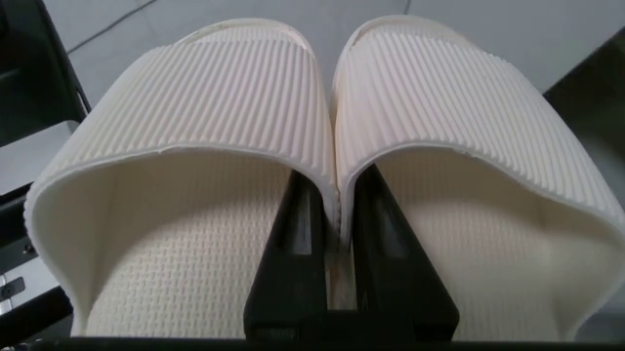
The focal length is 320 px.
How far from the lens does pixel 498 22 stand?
0.405 metres
